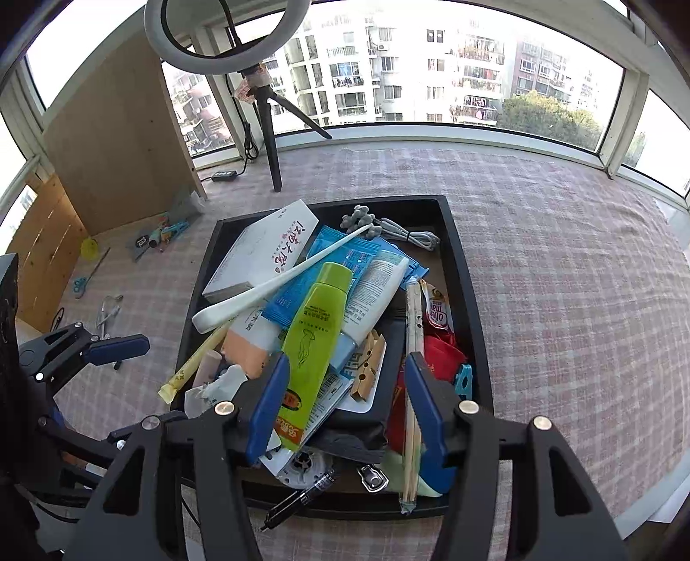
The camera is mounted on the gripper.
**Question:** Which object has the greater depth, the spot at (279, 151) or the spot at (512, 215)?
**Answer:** The spot at (279, 151).

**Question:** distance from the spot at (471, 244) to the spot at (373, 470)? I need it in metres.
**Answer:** About 0.291 m.

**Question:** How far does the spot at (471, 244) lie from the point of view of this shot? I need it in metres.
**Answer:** About 0.324 m.

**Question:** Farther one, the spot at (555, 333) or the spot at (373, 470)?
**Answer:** The spot at (555, 333).

